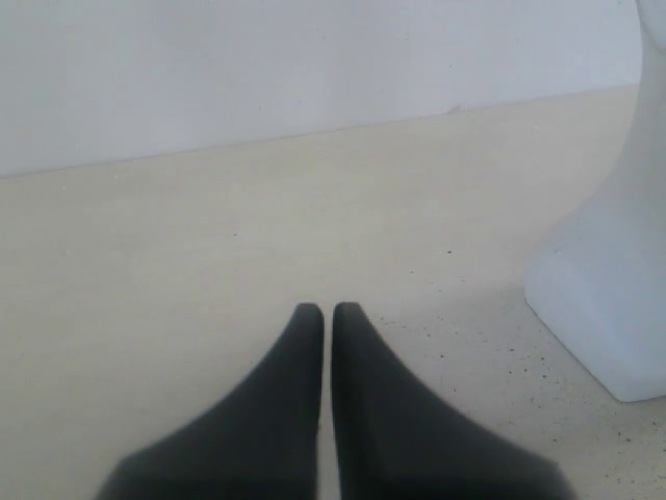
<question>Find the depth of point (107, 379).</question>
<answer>approximately 35.9cm</answer>
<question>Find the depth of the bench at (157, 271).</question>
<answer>approximately 46.0cm</answer>
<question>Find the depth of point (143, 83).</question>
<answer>approximately 61.5cm</answer>
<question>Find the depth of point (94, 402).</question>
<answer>approximately 34.3cm</answer>
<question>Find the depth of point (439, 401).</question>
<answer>approximately 7.1cm</answer>
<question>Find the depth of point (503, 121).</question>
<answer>approximately 69.6cm</answer>
